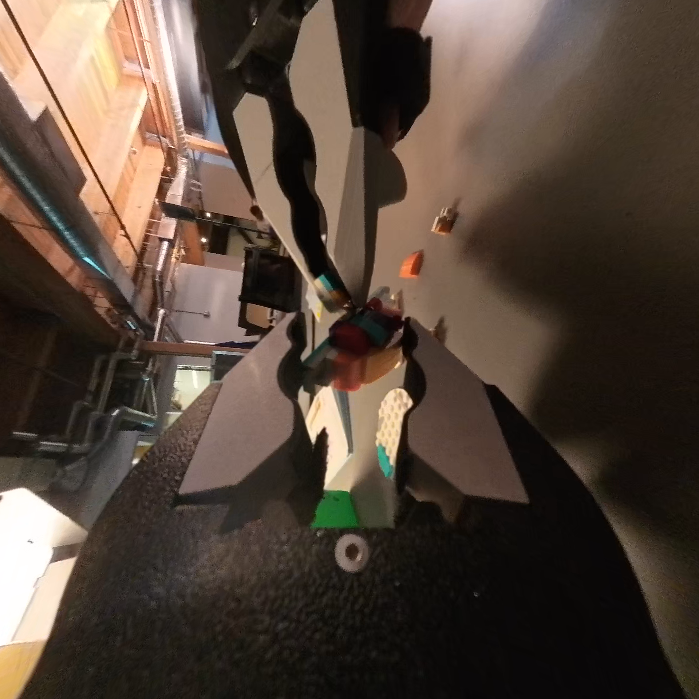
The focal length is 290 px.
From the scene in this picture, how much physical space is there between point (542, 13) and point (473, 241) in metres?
0.091

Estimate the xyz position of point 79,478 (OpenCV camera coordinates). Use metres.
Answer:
(-3.411, 1.637, 3.710)

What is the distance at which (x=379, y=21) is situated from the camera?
0.095m

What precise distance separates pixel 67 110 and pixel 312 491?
5.655m

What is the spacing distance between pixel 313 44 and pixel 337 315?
0.240m

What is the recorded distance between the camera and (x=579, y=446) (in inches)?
3.74

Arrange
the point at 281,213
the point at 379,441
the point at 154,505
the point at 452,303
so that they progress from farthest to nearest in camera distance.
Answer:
the point at 379,441 > the point at 452,303 > the point at 281,213 > the point at 154,505

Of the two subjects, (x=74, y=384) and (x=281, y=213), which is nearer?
(x=281, y=213)

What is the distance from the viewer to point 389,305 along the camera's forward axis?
0.179m

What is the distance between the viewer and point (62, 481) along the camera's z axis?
3468 mm

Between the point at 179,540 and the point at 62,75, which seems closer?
the point at 179,540

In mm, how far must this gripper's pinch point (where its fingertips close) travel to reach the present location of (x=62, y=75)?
5207

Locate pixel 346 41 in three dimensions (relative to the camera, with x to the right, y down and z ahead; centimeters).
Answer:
(-0.1, -9.9, 9.4)

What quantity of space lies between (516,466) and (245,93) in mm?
174

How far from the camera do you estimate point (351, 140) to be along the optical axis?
0.101 metres

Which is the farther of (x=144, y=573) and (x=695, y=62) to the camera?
(x=695, y=62)

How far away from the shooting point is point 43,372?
328.9 centimetres

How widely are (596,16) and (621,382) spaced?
12.6cm

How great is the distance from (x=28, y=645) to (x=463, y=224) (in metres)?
0.584

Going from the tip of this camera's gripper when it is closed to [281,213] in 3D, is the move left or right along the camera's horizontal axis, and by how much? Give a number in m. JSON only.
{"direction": "left", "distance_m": 0.031}

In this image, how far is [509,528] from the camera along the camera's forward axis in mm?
57

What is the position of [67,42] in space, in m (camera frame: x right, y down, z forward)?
(-3.135, -3.406, 3.257)

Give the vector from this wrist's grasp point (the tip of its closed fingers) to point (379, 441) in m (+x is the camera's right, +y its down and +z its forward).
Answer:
(0.022, 0.084, 0.067)

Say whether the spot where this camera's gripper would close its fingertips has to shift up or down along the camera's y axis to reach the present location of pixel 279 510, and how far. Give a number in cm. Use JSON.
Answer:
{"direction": "down", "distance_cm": 4.7}

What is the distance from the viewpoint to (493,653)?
4.0 centimetres

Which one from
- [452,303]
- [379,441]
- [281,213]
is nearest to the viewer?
[281,213]

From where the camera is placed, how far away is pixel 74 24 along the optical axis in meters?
3.360
